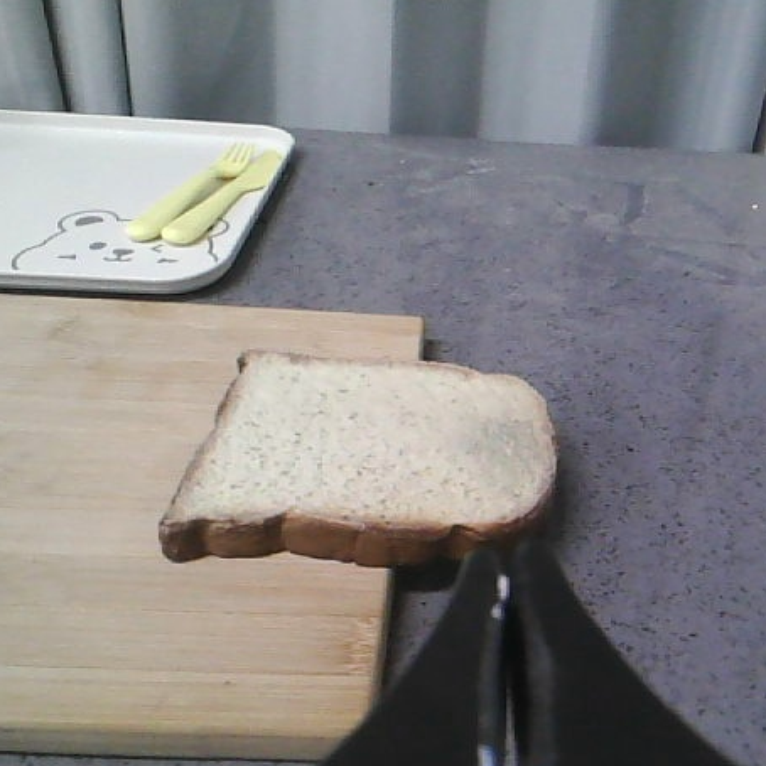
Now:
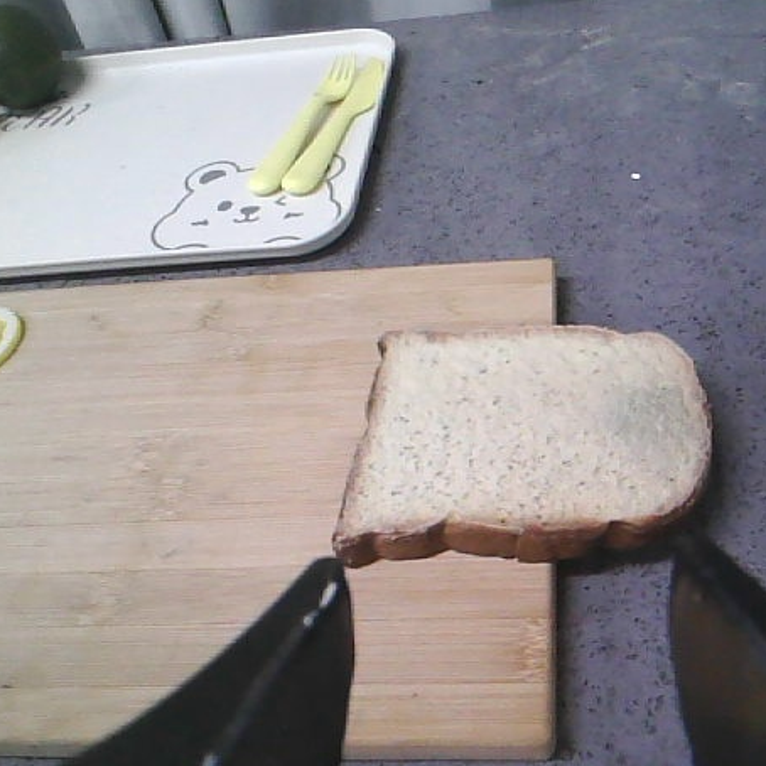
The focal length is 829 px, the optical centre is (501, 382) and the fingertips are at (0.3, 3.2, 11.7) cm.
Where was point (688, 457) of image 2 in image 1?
[534, 478]
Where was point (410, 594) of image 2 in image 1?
[237, 589]
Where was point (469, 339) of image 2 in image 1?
[333, 364]
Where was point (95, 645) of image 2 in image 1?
out of view
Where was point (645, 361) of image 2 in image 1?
[501, 398]
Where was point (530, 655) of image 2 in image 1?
[358, 650]
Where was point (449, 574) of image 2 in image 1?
[282, 573]
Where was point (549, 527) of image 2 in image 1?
[391, 526]
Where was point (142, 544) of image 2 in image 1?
out of view
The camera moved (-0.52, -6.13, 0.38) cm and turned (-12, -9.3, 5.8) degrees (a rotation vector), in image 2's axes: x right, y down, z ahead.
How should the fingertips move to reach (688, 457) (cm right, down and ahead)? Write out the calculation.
Same point in image 1: (534, 478)
Lens distortion: small
Without the rotation = (534, 478) rotated by (12, 9.3, -5.8) degrees = (672, 293)
Shift in y = 293 - 457 = -164 px
Pixels from centre = 293 - 382 = -89 px
Depth = (focal length · move down - pixels from centre · move ahead) / shift = (829 · (-6.13) - (-89) · 0.38) / (-164) = (-5081.77 - (-33.82)) / (-164) = -5047.95 / (-164) = 30.8 cm
Right of the camera = (x - centre x) · depth / focal length = (688 - 501) · 30.8 / 829 = 6.9 cm
Down from the camera = (y - centre y) · depth / focal length = (457 - 382) · 30.8 / 829 = 2.8 cm
Offset = (right, down, depth) - fingertips = (6.9, 2.8, 30.8) - (0.3, 3.2, 11.7) = (6.6, -0.4, 19.1) cm
If I closed now, would that point be between the fingertips? no
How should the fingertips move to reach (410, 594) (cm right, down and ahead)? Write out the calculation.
Same point in image 1: (237, 589)
Lens distortion: small
Without the rotation = (237, 589) rotated by (12, 9.3, -5.8) degrees = (397, 424)
Shift in y = 424 - 594 = -170 px
Pixels from centre = 424 - 382 = 42 px
Depth = (focal length · move down - pixels from centre · move ahead) / shift = (829 · (-6.13) - 42 · 0.38) / (-170) = (-5081.77 - 15.96) / (-170) = -5097.73 / (-170) = 30.0 cm
Right of the camera = (x - centre x) · depth / focal length = (410 - 501) · 30.0 / 829 = -3.3 cm
Down from the camera = (y - centre y) · depth / focal length = (594 - 382) · 30.0 / 829 = 7.7 cm
Offset = (right, down, depth) - fingertips = (-3.3, 7.7, 30.0) - (0.3, 3.2, 11.7) = (-3.6, 4.5, 18.3) cm
If I closed now, would that point be between the fingertips? no
